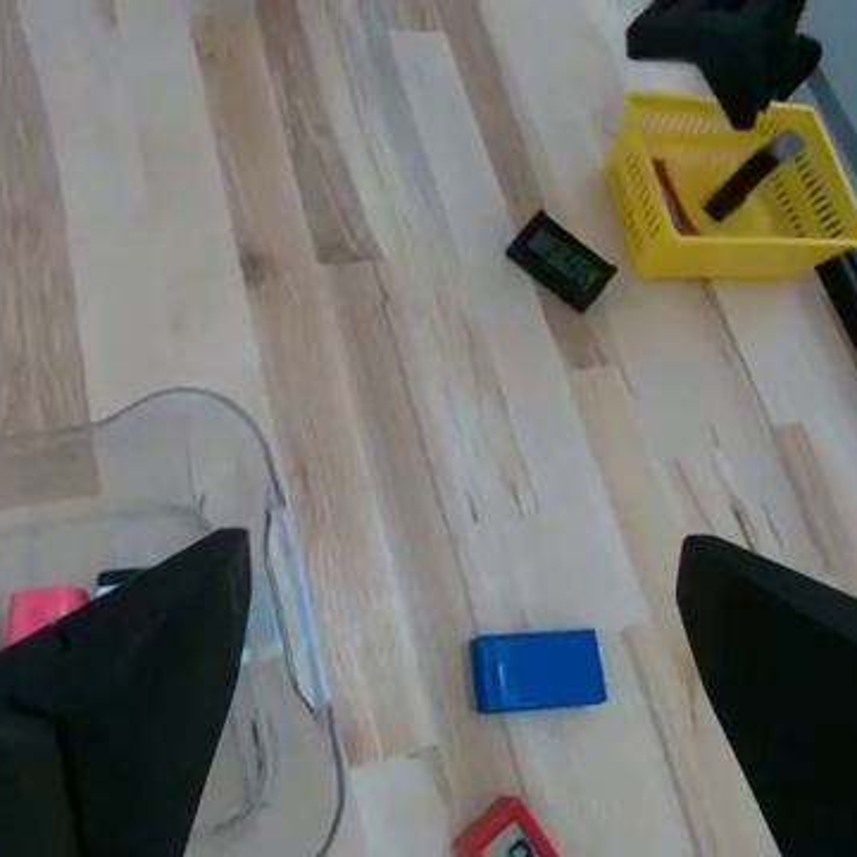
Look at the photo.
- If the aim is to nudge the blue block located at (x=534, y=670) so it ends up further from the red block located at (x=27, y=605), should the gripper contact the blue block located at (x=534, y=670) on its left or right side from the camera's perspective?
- Left
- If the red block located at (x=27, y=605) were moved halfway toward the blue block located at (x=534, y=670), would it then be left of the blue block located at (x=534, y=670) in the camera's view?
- Yes
